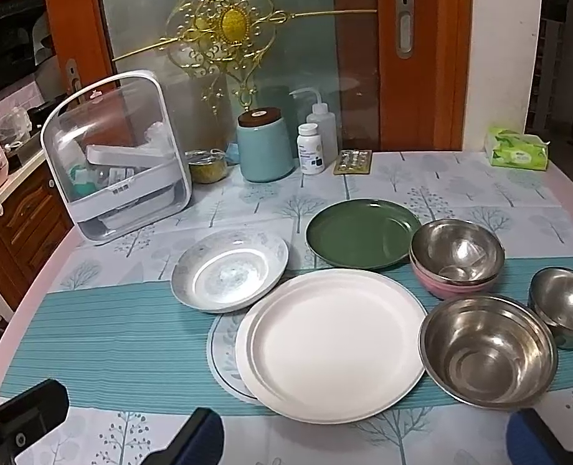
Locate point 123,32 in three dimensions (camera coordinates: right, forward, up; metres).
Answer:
(-0.404, 0.758, 0.483)

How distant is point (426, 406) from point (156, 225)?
1.977 feet

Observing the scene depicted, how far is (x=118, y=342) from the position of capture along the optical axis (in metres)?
0.50

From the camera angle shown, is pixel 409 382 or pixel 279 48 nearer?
pixel 409 382

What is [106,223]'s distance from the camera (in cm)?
71.8

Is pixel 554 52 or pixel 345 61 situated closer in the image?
pixel 345 61

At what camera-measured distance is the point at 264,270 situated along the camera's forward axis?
556mm

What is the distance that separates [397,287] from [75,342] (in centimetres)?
49.2

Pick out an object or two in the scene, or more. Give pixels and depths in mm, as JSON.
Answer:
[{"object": "pink bowl", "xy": [455, 254], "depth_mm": 469}]

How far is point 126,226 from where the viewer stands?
734mm

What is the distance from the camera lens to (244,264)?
1.894 ft

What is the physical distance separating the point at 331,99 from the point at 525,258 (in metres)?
0.55

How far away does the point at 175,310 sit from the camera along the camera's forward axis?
0.53 meters

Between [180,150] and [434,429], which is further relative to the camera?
[180,150]

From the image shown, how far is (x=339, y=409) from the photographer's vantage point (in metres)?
0.36

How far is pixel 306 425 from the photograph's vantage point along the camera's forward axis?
35.5 centimetres

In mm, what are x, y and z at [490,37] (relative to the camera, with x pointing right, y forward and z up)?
(397, 655, 442)

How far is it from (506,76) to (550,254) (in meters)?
0.45
